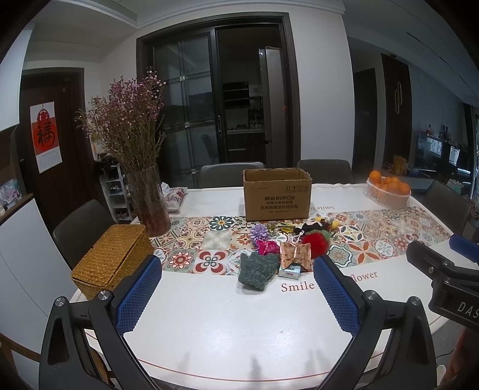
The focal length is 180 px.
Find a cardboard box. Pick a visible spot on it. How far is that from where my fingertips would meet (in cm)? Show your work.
Where the fingertips would meet: at (237, 252), depth: about 13.1 cm
Cardboard box: at (277, 194), depth: about 60.0 cm
Forward = object depth - fingertip depth = 60.0 - 13.1 = 46.9 cm
Right of the fingertips: about 13.1 cm
Down from the fingertips: about -6.7 cm
Total distance = sqrt(forward^2 + right^2 + down^2) = sqrt(46.9^2 + 13.1^2 + (-6.7)^2) = 49.2 cm
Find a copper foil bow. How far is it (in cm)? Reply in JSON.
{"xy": [298, 253], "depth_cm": 40.9}
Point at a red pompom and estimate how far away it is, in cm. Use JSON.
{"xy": [320, 245], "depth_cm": 44.6}
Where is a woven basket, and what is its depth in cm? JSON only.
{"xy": [119, 252], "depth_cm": 40.1}
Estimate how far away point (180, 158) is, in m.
1.88
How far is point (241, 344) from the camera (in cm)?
27.8
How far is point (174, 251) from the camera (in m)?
0.54
